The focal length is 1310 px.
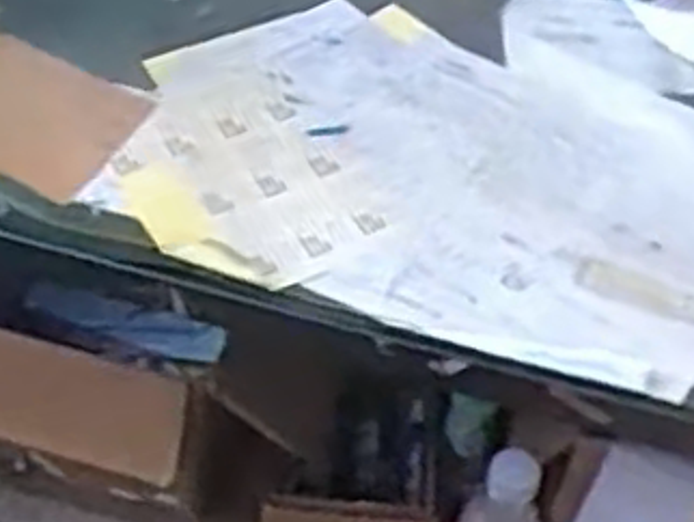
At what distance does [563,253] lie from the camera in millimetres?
860

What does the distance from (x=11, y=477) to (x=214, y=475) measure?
0.185 m

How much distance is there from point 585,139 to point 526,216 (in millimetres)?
90

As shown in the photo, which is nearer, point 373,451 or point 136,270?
point 136,270

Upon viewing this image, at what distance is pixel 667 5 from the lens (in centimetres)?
100.0

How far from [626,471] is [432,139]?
303mm

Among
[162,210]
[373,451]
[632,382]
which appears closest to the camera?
[632,382]

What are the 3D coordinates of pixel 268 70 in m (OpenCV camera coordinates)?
(-0.057, -0.139, 0.949)

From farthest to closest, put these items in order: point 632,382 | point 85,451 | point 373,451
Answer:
point 373,451
point 85,451
point 632,382

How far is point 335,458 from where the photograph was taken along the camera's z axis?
1.211 m

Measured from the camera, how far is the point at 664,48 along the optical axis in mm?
973

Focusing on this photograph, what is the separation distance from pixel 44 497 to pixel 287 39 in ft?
1.595

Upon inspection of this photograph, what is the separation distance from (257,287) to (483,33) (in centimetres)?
30.5

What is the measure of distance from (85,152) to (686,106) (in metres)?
0.429

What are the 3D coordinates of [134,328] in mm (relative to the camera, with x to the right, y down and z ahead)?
(-179, 57, 1107)

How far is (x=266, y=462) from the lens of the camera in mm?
1146

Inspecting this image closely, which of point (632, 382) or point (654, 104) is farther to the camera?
point (654, 104)

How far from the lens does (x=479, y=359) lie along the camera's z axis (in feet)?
2.628

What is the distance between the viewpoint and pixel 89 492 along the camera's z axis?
1.180 meters

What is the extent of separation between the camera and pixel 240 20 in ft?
3.413

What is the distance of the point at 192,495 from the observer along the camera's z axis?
1.178 metres

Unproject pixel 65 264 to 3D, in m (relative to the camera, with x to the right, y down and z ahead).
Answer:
(-0.185, 0.002, 0.860)

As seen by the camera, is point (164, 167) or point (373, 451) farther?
point (373, 451)
